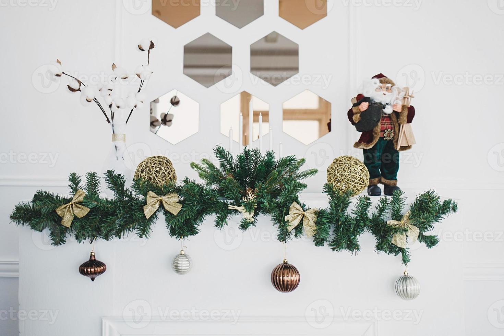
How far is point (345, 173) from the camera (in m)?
0.907
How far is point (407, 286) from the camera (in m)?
0.892
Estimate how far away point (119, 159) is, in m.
1.081
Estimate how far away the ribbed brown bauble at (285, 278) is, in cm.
87.6
